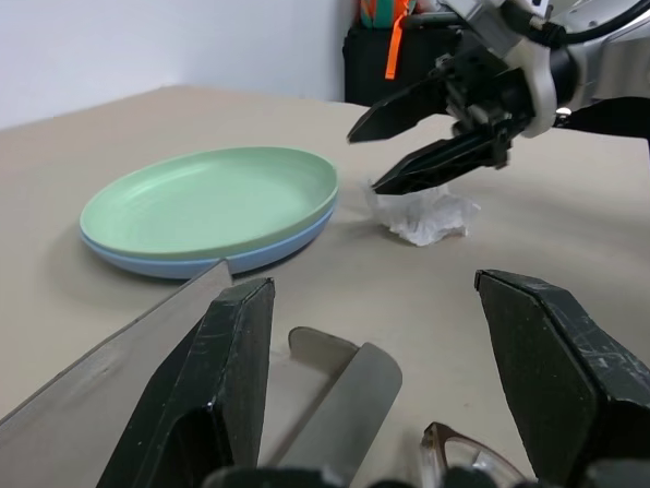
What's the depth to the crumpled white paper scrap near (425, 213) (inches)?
Maybe 12.7 inches.
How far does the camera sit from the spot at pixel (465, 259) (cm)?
About 29.3 centimetres.
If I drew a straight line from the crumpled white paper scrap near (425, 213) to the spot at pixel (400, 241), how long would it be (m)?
0.032 metres or so.
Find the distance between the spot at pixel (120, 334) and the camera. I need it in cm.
Estimated at 14.2 centimetres.
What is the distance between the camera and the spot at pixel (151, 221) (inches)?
Roughly 13.2 inches from the viewpoint.
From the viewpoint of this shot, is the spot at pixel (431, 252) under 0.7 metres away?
yes
